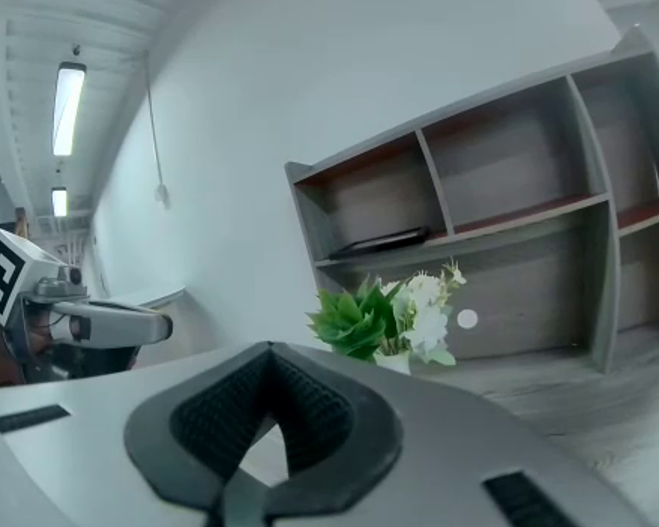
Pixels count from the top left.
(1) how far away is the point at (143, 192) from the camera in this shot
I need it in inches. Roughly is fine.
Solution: Its depth is about 49 in.
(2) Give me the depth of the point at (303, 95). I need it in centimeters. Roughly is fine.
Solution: It's 59 cm away.
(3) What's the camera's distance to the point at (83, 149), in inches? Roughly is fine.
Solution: That's 58 in.
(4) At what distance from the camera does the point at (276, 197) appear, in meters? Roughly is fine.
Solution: Maybe 0.73 m.
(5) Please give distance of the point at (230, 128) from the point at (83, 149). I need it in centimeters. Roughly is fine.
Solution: Straight line: 266 cm.
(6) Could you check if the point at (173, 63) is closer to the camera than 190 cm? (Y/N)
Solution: Y.
